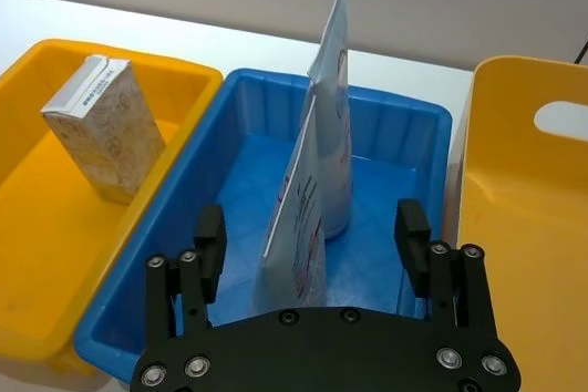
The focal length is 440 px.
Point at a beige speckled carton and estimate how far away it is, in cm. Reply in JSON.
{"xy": [100, 116], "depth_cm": 29.2}
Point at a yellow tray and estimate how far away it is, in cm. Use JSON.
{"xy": [29, 240], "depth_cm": 34.0}
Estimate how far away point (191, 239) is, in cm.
32.7
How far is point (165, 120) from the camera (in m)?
0.42
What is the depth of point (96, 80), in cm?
29.6
